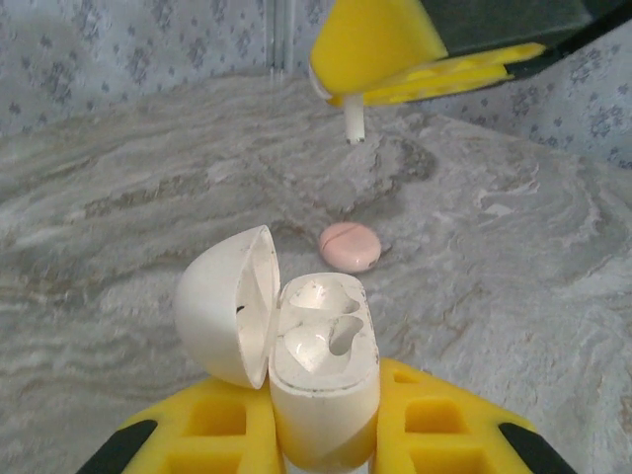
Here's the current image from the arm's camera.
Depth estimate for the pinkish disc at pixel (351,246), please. I'd estimate 0.30m.
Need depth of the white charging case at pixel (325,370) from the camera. 0.07m.
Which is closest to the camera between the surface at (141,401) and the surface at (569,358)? The surface at (141,401), I think.
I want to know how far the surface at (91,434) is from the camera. About 0.19m.
